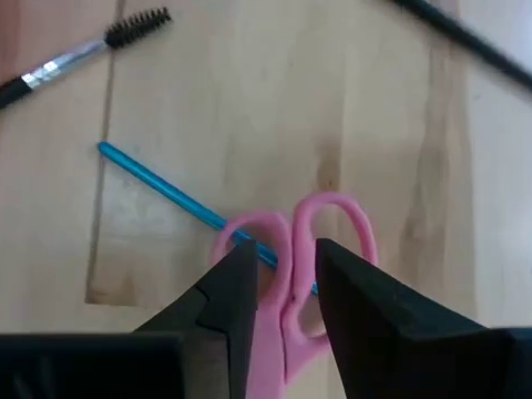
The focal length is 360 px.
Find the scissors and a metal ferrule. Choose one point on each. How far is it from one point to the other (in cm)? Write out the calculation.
Scissors: pixel (284, 349), depth ≈ 12.4 cm
Metal ferrule: pixel (67, 61), depth ≈ 12.8 cm
Gap in the image plane ≈ 12.7 cm
Depth gap = 12.8 - 12.4 = 0.4 cm
Total distance = √(gap in the image plane² + depth gap²) = √(12.7² + 0.4²) = 12.7 cm
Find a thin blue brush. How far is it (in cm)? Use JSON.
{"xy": [111, 153], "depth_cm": 12.7}
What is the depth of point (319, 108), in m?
0.140
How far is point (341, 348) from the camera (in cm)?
8.6
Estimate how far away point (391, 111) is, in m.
0.143
